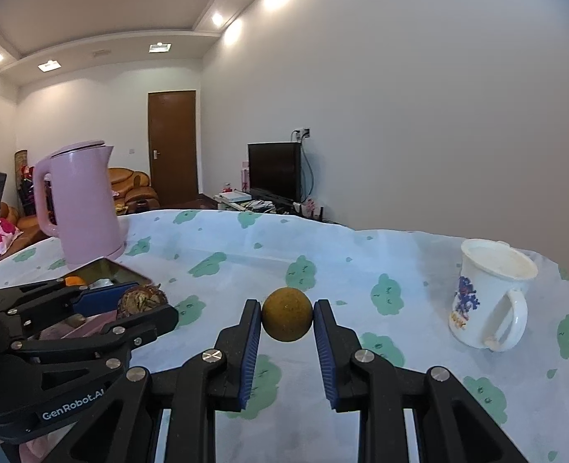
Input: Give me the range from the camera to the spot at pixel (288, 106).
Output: Approximately 1.921 m.
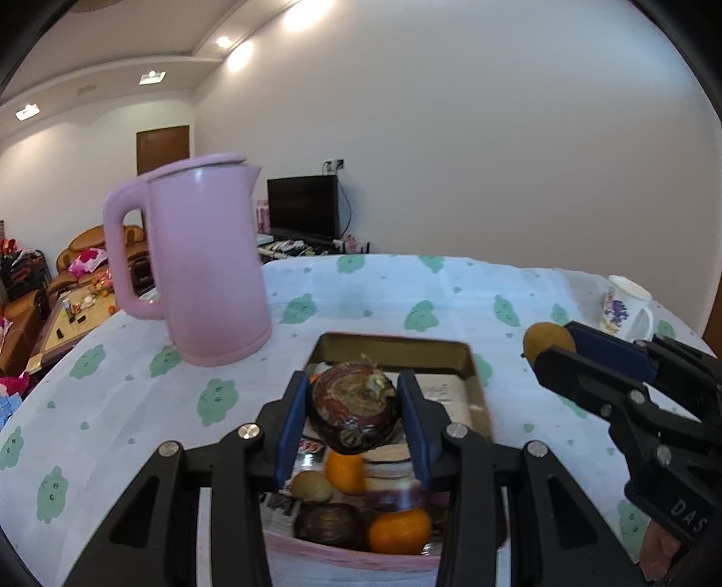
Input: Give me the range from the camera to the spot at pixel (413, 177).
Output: Approximately 1.411 m.
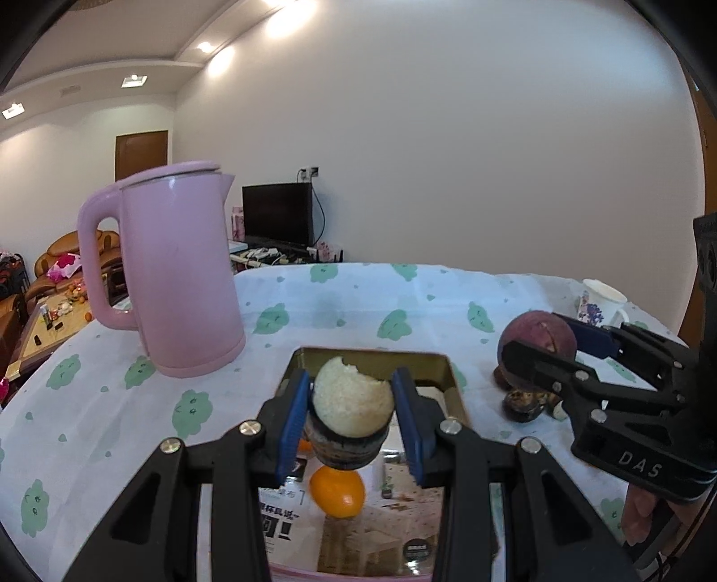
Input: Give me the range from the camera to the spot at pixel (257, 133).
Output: Approximately 1.884 m.
